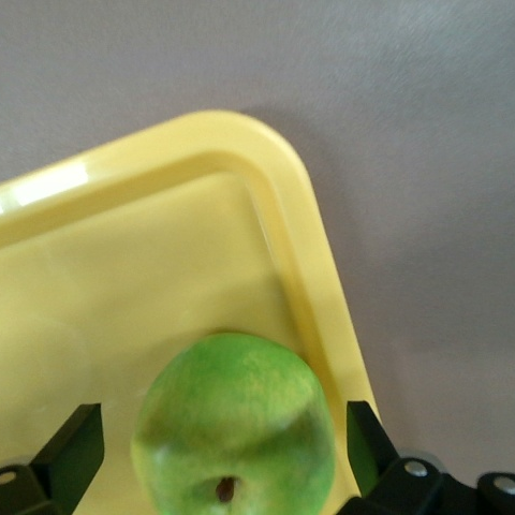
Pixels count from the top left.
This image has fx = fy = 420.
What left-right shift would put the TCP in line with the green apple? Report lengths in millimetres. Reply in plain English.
It comes to 4 millimetres to the right.
